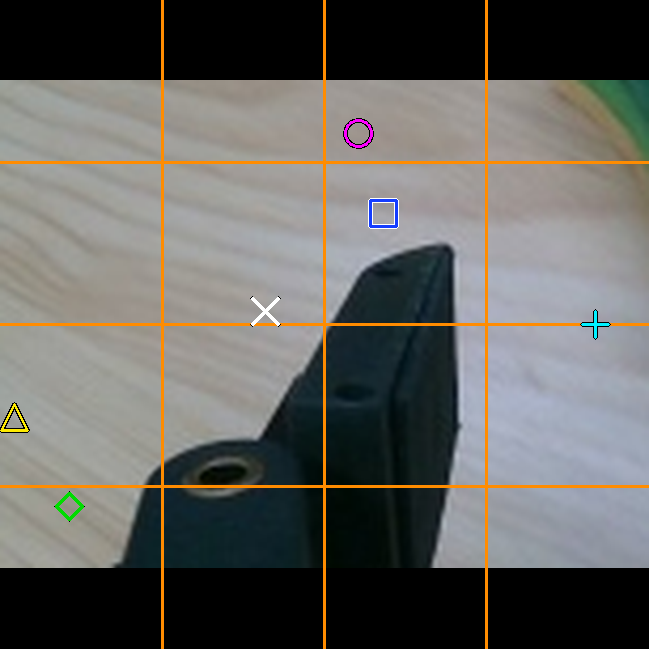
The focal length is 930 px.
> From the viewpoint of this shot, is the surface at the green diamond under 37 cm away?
Yes
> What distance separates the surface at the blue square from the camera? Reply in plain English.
The depth is 21.4 cm.
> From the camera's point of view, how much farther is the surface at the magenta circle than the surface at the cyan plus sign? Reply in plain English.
by 4.9 cm
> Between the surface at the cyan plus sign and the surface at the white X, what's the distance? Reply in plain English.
roughly 7.0 cm
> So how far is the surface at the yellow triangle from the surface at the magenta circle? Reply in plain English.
That's roughly 9.8 cm.
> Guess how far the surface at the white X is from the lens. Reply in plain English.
It's 20.5 cm away.
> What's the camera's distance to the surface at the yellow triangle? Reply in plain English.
The depth is 20.6 cm.
